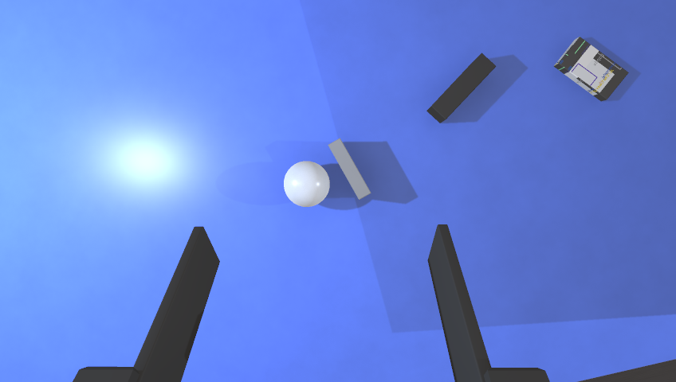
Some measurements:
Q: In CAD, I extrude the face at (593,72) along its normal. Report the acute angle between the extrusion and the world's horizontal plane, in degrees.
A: 90 deg
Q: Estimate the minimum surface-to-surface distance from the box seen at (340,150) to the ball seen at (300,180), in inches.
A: 0.7 in
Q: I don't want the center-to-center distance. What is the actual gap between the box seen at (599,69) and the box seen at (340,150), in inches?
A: 10.8 in
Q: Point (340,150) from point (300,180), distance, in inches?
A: 2.3 in
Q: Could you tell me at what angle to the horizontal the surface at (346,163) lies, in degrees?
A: 0 deg
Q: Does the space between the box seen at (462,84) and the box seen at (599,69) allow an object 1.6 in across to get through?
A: Yes
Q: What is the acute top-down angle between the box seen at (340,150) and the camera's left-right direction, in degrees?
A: 60 deg
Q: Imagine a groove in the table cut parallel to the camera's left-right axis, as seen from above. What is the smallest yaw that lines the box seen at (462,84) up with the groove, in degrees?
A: 47 deg
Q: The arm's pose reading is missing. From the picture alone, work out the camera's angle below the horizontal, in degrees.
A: 86 deg
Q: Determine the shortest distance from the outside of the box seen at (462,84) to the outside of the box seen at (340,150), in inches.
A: 4.5 in
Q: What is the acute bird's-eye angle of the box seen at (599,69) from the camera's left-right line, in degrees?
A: 37 deg
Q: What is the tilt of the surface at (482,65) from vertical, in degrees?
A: 90 deg
